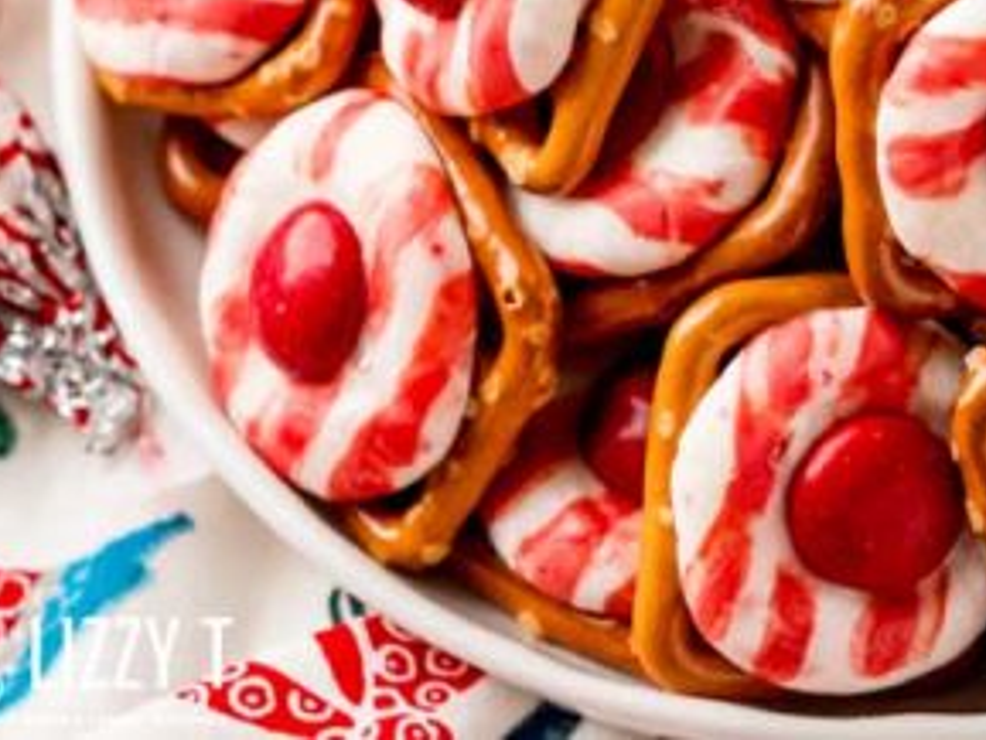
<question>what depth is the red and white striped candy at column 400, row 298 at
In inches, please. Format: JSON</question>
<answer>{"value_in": 11.0}</answer>
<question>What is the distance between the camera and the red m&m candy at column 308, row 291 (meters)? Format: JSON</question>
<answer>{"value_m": 0.281}</answer>
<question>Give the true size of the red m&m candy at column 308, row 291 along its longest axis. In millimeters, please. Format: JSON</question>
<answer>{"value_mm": 12}</answer>
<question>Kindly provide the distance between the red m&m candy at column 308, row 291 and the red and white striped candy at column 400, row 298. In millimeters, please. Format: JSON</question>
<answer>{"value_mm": 7}</answer>
